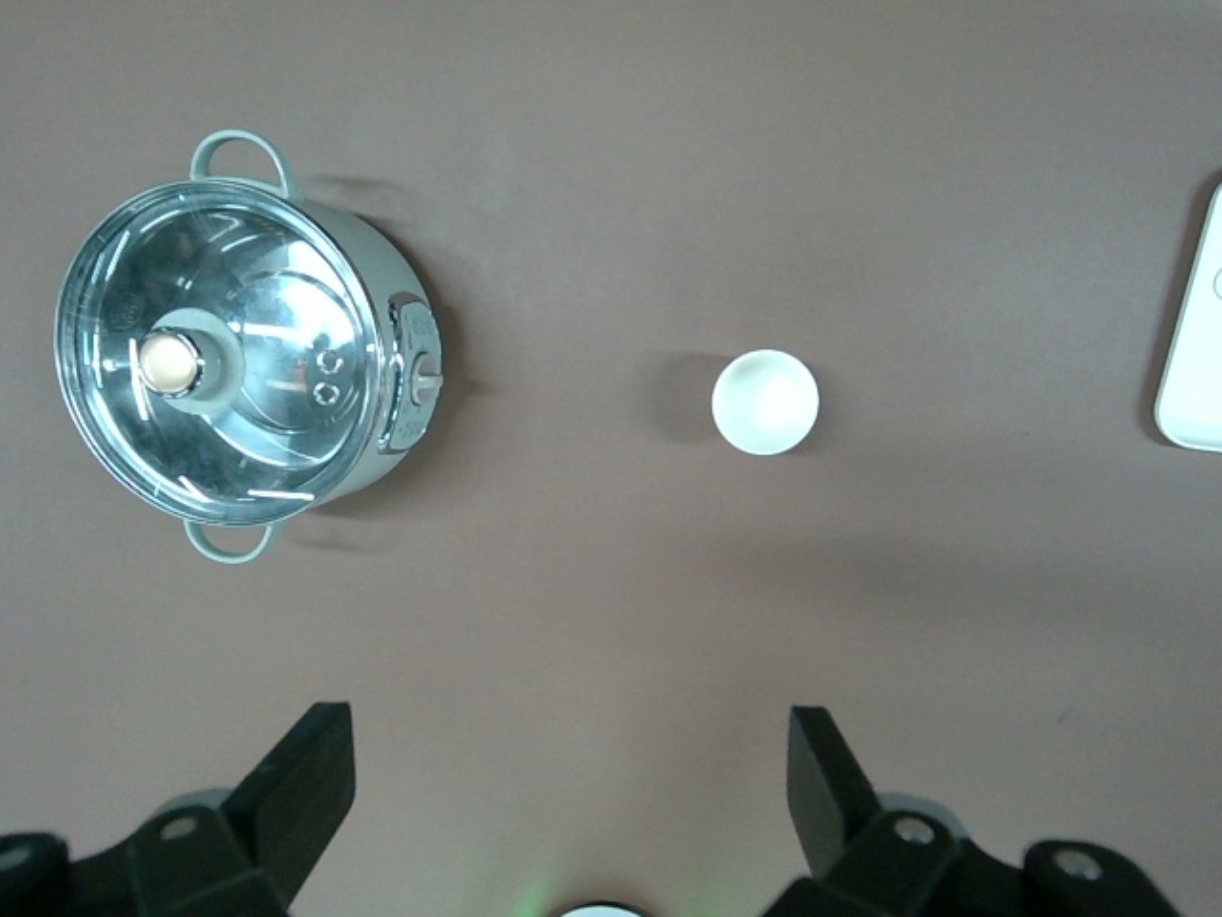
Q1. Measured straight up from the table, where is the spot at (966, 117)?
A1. approximately 0.0 centimetres

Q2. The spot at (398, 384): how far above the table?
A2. approximately 11.6 centimetres

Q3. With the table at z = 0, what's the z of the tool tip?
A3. approximately 48.5 centimetres

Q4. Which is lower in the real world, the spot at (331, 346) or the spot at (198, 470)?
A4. the spot at (331, 346)

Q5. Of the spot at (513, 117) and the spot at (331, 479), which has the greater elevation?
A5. the spot at (331, 479)

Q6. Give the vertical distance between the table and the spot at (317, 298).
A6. approximately 3.9 centimetres

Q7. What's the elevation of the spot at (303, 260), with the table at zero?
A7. approximately 5.6 centimetres

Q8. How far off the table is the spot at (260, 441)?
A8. approximately 5.5 centimetres

